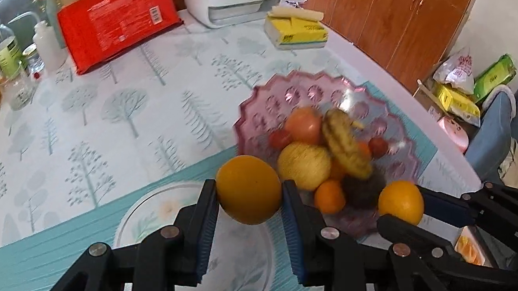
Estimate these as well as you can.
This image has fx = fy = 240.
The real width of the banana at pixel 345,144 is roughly 3 cm.
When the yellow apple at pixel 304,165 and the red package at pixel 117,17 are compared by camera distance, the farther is the red package.
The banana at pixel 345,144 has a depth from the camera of 26 cm.
